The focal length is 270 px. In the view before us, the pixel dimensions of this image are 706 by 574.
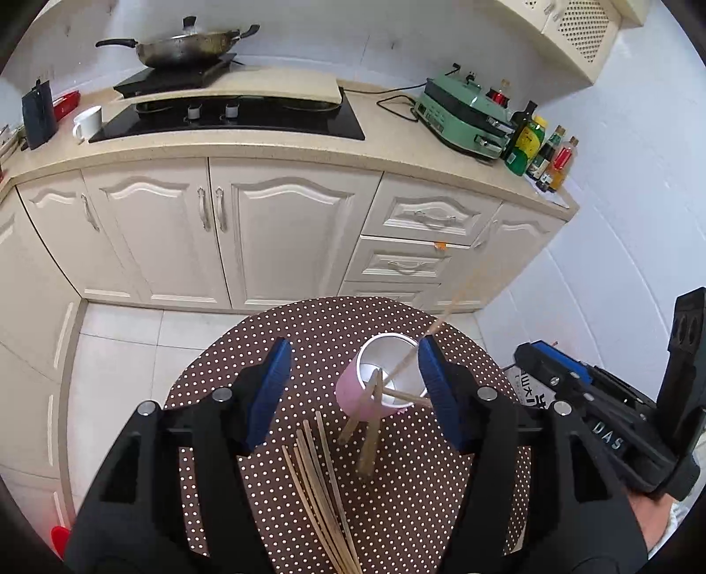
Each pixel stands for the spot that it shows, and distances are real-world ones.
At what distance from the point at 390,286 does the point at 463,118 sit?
0.638 meters

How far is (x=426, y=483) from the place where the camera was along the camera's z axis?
0.877ft

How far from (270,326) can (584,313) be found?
105.8 centimetres

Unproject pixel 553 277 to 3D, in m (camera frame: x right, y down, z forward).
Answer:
(0.824, 0.021, 0.905)

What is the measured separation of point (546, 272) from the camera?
94.2cm

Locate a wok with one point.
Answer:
(189,45)

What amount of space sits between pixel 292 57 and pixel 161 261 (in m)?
0.853

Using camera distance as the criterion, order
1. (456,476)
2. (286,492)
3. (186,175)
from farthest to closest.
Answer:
(186,175)
(456,476)
(286,492)

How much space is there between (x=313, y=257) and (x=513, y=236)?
27.71 inches

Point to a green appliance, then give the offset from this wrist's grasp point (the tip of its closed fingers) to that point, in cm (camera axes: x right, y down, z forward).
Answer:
[462, 115], offset (31.2, -48.9, 51.5)

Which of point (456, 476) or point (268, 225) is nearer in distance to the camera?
point (456, 476)

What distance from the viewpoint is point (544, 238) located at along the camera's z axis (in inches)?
35.31

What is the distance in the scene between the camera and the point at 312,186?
608 millimetres

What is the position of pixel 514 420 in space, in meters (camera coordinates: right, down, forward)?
(0.046, 0.043, 0.060)

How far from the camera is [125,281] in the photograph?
752 mm

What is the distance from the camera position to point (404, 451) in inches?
11.52

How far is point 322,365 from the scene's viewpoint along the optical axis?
13.59 inches

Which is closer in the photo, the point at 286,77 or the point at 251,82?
the point at 251,82

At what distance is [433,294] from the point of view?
1119 millimetres

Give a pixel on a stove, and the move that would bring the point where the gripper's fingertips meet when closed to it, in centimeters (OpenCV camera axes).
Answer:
(229, 119), offset (-29.3, -39.5, 38.8)

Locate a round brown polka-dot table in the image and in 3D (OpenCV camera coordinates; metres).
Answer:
(308, 334), at (-0.064, 0.086, 0.368)

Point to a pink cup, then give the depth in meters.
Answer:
(349,390), 0.270 meters
